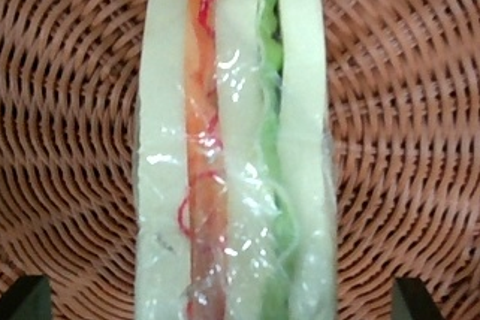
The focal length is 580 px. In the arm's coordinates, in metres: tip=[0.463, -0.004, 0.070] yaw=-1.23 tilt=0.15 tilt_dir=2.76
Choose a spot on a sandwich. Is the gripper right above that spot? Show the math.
Sandwich: pixel (228, 228)
Spot straight below the gripper: (225, 286)
Offset right in the image ~ 0.005 m
Offset up in the image ~ 0.029 m
Image right, in the arm's axes = (cos(yaw), sin(yaw)) = (cos(-1.23), sin(-1.23)) = (0.334, -0.942)
Image up, in the arm's axes = (-sin(yaw), cos(yaw)) = (0.942, 0.334)
Move = offset right * image right + offset up * image up = 0.005 * (0.334, -0.942) + 0.029 * (0.942, 0.334) = (0.029, 0.005) m
Goal = tip + move = (0.463, -0.004) + (0.029, 0.005) = (0.492, 0.001) m
Distance to move = sqrt(0.029**2 + 0.005**2) = 0.029 m
Lined up (within 0.02 m)? 0.029 >= 0.02, so no
